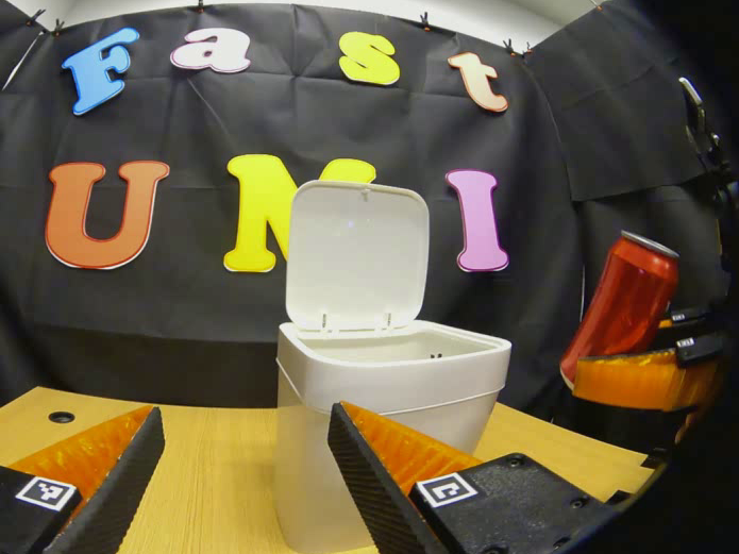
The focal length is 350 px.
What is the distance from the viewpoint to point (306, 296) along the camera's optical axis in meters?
0.399

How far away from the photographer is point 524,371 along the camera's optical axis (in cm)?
91.1

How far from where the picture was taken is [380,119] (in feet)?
2.706

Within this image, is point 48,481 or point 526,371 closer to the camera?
point 48,481

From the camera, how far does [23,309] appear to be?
1.491ft

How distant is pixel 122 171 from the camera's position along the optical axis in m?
0.571

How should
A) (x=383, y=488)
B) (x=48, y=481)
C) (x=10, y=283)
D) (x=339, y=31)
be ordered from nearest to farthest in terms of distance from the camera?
(x=48, y=481) → (x=383, y=488) → (x=10, y=283) → (x=339, y=31)

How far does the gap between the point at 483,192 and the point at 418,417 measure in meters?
0.762

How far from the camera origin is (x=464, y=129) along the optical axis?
0.877 metres

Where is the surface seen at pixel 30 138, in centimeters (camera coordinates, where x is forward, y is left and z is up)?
(43.9, 77.1, 39.6)

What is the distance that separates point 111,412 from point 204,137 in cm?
73.0

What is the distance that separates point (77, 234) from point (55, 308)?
20.2cm

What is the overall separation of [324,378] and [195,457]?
0.388 meters

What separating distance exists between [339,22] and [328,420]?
1141mm

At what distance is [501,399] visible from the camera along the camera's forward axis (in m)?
0.902

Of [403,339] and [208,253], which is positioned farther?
[208,253]

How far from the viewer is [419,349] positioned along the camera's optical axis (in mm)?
440

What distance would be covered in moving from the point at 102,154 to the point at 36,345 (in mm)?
552

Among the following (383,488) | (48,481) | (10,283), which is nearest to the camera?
(48,481)

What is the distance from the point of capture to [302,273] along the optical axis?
15.50 inches

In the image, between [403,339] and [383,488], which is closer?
[383,488]

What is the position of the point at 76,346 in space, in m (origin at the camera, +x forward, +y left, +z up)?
(0.522, 0.619, -0.189)

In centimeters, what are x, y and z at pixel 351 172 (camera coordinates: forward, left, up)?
(77.3, 3.1, 27.6)
